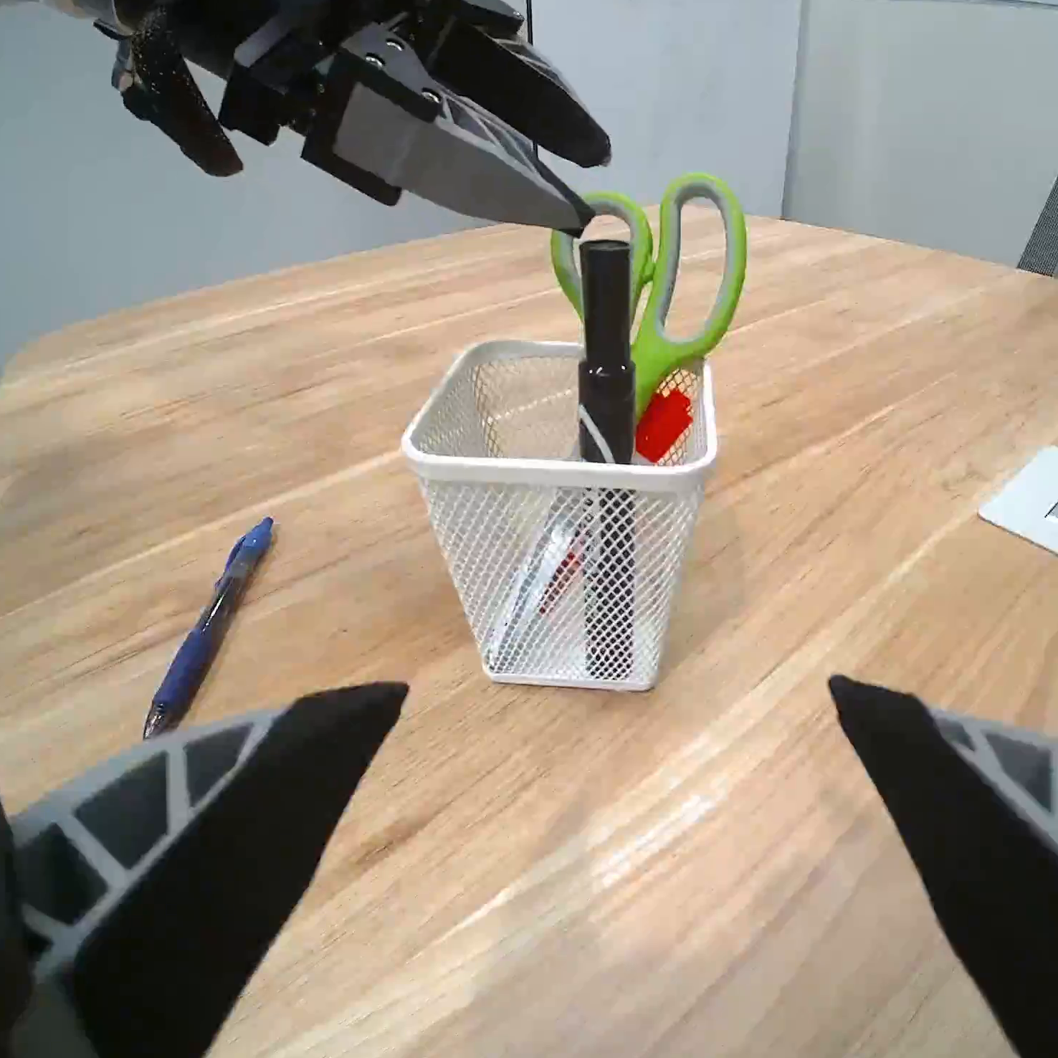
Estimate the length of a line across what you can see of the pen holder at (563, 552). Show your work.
Physical span ≈ 13.5 cm
Edge pixels: (543, 684), (566, 343)
Span in pixels = √((566 - 543)² + (684 - 343)²) = 342 px
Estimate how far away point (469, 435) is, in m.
0.26
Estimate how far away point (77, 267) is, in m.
1.54
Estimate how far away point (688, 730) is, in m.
0.26
